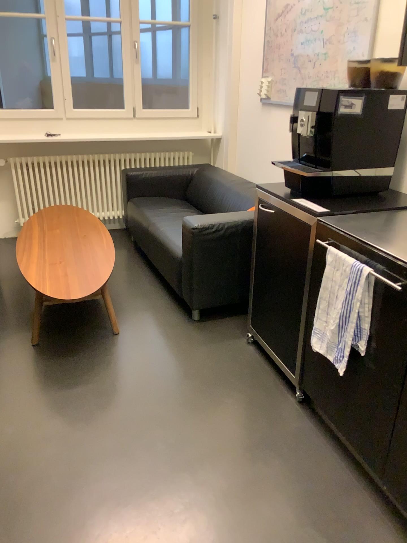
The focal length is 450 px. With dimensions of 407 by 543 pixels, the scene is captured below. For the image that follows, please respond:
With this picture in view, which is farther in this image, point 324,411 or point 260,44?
point 260,44

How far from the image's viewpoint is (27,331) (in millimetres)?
2617

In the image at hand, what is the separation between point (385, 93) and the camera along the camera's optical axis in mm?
1885

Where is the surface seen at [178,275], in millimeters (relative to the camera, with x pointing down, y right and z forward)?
(63, -153, 2785)

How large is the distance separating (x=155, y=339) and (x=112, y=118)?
250cm

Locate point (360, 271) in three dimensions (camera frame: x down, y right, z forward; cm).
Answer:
(2, 52, 148)

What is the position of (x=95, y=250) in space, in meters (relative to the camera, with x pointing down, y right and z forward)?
(-0.09, -0.66, 2.73)

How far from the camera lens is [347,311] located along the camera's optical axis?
1550mm

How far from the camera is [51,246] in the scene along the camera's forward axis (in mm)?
2816

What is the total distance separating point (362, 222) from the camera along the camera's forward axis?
1.69 meters

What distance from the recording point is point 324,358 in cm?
176

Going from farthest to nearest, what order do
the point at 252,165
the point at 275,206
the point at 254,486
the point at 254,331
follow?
the point at 252,165 > the point at 254,331 > the point at 275,206 > the point at 254,486

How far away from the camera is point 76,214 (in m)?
3.45

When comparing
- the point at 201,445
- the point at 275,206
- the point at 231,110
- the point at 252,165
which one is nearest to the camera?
the point at 201,445

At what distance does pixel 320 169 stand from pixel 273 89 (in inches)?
56.2

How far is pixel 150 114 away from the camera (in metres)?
4.37

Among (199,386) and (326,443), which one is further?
(199,386)

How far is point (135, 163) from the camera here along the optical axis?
4.22 metres

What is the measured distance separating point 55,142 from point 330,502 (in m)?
3.40

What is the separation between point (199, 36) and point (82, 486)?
12.5 feet

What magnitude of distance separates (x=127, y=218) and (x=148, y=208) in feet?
0.96

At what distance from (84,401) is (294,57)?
93.3 inches

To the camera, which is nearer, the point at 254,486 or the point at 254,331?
the point at 254,486
